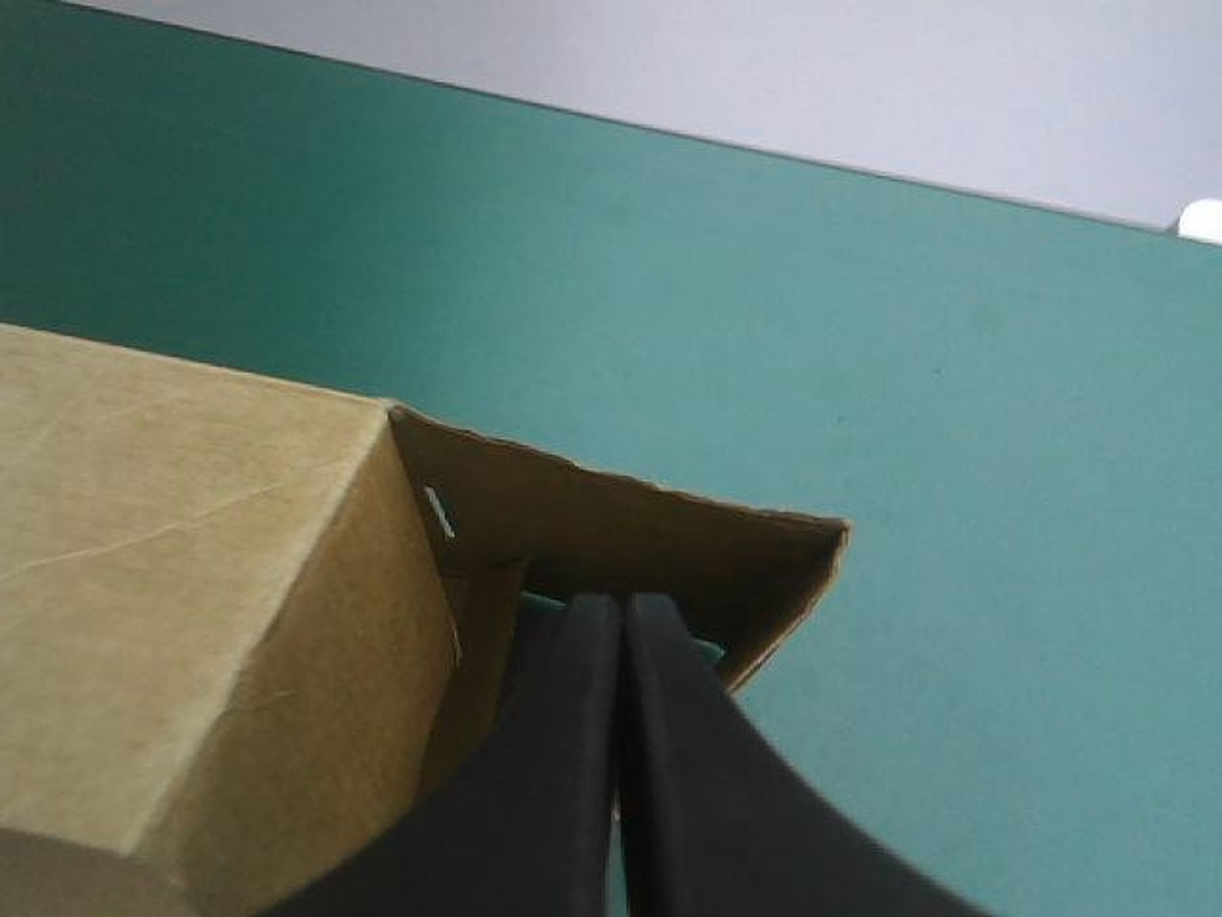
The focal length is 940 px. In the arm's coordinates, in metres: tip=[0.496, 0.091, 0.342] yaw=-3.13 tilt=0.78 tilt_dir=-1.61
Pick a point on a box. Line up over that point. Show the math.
Box: pixel (264, 577)
Where the gripper would land: (572, 775)
Error right in the picture ≈ -0.064 m
Error up in the picture ≈ 0.024 m
Picture right, in the arm's axes = (cos(yaw), sin(yaw)) = (cos(-3.13), sin(-3.13)) = (-1.000, -0.012)
Picture up, in the arm's axes = (-sin(yaw), cos(yaw)) = (0.012, -1.000)
Move = error right × picture right + error up × picture up = -0.064 × (-1.000, -0.012) + 0.024 × (0.012, -1.000) = (0.064, -0.023) m
Target = tip + move = (0.496, 0.091) + (0.064, -0.023) = (0.560, 0.068) m
Distance to move = √(0.064² + (-0.023)²) = 0.068 m
Lined up before the move (within 0.02 m)? 0.068 ≥ 0.02, so no
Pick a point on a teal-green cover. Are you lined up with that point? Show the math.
Teal-green cover: pixel (974, 377)
Where the gripper would land: (572, 775)
Error right in the picture ≈ 0.179 m
Error up in the picture ≈ 0.176 m
Picture right, in the arm's axes = (cos(yaw), sin(yaw)) = (cos(-3.13), sin(-3.13)) = (-1.000, -0.012)
Picture up, in the arm's axes = (-sin(yaw), cos(yaw)) = (0.012, -1.000)
Move = error right × picture right + error up × picture up = 0.179 × (-1.000, -0.012) + 0.176 × (0.012, -1.000) = (-0.177, -0.178) m
Target = tip + move = (0.496, 0.091) + (-0.177, -0.178) = (0.319, -0.087) m
Distance to move = √((-0.177)² + (-0.178)²) = 0.251 m
Lined up (within 0.02 m)? 0.251 ≥ 0.02, so no
